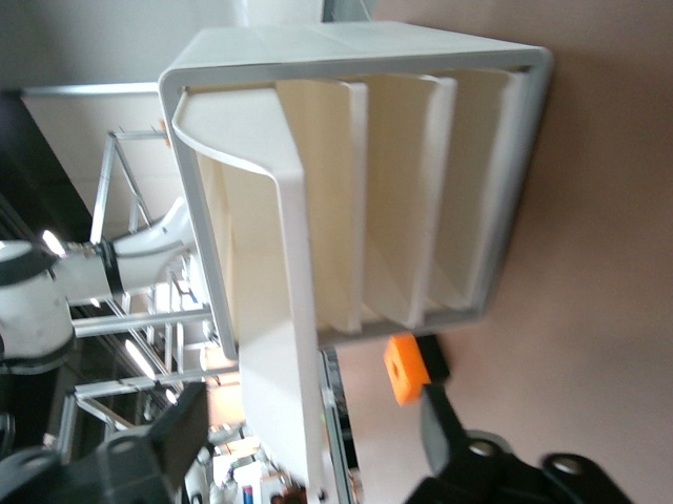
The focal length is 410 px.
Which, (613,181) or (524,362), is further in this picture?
(524,362)

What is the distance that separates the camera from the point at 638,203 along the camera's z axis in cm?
26.4

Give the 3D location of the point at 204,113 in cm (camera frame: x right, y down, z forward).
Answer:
(-7.8, -8.3, 23.5)

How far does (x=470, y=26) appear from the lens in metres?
0.43

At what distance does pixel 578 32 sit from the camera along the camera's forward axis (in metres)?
0.30

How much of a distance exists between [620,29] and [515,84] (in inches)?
2.97

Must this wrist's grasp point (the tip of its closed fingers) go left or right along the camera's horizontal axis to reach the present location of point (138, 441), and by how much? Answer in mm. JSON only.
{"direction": "left", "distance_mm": 45}

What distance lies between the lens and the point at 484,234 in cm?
41.1

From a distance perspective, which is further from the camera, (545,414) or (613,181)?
(545,414)

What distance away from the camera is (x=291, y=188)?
0.563 feet

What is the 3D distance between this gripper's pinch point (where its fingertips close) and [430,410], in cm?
5.1

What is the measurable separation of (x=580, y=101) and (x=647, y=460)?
0.848 ft

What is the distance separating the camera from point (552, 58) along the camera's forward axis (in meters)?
0.32

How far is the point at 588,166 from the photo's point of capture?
0.30 meters

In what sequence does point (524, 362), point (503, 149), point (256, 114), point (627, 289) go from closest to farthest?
point (256, 114) < point (627, 289) < point (503, 149) < point (524, 362)

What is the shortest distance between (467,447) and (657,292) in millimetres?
226

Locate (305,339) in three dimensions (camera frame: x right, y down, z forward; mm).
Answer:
(-19, 45, 222)

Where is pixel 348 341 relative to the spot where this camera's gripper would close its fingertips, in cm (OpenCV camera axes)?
(2.0, 3.0, 27.6)

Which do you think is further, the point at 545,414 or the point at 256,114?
the point at 545,414

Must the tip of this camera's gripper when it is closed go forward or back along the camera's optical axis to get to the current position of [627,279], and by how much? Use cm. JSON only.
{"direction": "forward", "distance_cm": 11.4}

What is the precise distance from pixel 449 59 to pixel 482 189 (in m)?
0.14

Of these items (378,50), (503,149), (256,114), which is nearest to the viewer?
(256,114)

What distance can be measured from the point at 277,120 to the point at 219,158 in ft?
0.17

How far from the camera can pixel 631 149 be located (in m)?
0.27

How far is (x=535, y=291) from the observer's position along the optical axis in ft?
1.22

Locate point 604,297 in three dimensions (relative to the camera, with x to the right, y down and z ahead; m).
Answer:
(0.195, 0.030, 0.298)

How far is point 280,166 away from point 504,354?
0.36 m
